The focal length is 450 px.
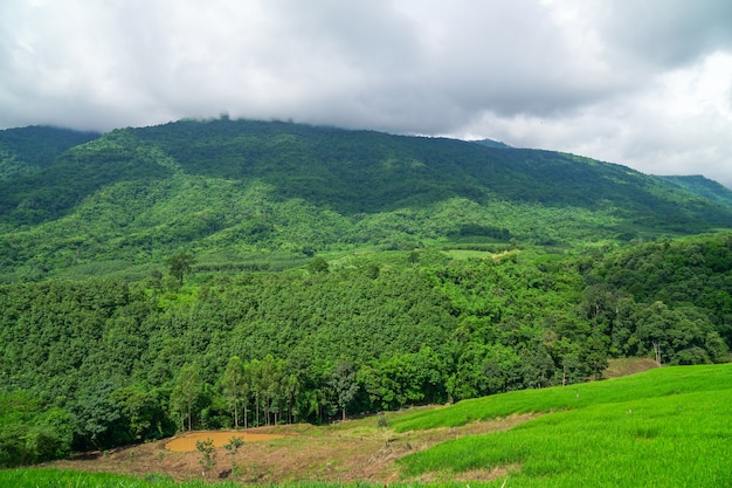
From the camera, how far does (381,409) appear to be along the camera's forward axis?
7694cm

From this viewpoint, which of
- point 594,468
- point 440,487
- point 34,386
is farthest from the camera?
point 34,386

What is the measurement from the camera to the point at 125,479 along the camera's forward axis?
38.9 feet

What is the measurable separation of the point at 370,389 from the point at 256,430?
64.2 feet

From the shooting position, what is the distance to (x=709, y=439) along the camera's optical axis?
15.3 metres

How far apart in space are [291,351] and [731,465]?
239 feet

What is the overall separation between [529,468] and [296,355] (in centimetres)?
6301

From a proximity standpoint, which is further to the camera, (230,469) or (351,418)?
(351,418)

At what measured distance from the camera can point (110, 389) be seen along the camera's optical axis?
64500 millimetres

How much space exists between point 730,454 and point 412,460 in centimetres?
1460

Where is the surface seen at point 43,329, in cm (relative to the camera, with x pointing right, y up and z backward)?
(-5533, -1466, -7694)

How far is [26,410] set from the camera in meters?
57.9

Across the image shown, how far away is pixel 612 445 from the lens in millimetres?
16469

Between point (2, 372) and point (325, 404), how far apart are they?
51.2 m

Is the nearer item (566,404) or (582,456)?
(582,456)

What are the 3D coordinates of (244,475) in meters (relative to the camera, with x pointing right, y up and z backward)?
(-10.32, -19.74, -38.19)

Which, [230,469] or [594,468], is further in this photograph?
[230,469]

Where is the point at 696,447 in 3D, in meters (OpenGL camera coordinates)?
(10.55, -6.50, -14.31)

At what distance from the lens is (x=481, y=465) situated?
1898cm

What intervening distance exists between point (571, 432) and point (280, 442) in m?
36.3

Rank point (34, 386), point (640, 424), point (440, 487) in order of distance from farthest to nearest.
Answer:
point (34, 386) > point (640, 424) > point (440, 487)

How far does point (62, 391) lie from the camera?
6838 centimetres

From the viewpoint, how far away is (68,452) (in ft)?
183
